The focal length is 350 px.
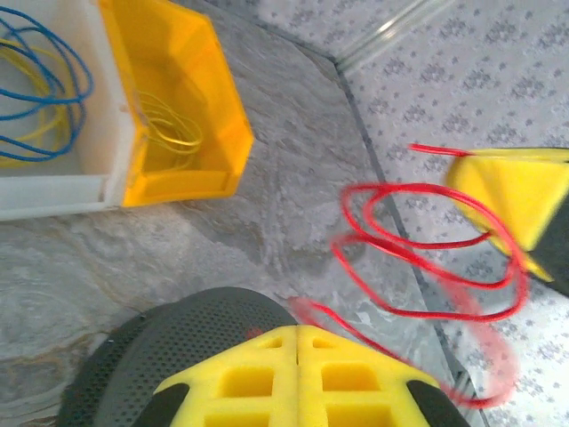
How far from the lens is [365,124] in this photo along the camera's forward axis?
0.818 metres

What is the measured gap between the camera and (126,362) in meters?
0.200

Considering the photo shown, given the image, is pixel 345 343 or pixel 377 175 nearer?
pixel 345 343

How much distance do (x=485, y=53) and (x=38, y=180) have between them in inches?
29.09

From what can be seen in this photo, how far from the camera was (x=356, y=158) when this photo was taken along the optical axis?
684mm

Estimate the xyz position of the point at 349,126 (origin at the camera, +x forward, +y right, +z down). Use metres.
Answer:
(0.712, 0.125, -0.178)

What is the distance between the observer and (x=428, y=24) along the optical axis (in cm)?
70.8

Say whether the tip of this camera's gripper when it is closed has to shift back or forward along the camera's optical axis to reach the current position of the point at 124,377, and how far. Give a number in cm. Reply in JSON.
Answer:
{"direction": "forward", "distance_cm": 10.4}

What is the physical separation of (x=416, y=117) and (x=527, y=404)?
1.978ft

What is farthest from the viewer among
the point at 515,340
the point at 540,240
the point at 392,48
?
the point at 392,48

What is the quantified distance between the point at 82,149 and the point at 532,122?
2.293 feet

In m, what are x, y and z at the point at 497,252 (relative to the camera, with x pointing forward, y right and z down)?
(0.669, 0.403, 0.074)

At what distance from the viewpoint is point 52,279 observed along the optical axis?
9.70 inches

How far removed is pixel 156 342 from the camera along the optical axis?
217 millimetres

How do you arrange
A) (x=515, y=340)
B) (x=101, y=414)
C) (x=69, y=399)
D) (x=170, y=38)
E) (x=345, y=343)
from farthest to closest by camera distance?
(x=515, y=340) > (x=170, y=38) > (x=69, y=399) > (x=101, y=414) > (x=345, y=343)

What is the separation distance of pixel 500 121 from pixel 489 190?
2.048 feet

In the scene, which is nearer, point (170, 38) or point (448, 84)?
point (170, 38)

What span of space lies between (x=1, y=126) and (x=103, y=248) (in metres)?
0.109

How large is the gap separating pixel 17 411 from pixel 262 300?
17.2 centimetres

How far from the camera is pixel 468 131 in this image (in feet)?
2.235

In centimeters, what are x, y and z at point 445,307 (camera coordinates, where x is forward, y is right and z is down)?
(73.7, 33.4, 19.8)

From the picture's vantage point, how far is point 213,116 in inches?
14.20

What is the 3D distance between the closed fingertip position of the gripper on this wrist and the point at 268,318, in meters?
0.205

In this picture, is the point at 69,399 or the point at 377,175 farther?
the point at 377,175

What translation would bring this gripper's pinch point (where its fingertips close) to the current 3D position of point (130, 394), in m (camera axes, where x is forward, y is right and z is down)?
(0.103, -0.091, 0.067)

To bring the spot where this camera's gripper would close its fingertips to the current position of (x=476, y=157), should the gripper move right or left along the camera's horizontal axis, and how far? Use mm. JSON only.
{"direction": "right", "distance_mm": 74}

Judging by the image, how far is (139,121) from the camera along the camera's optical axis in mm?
249
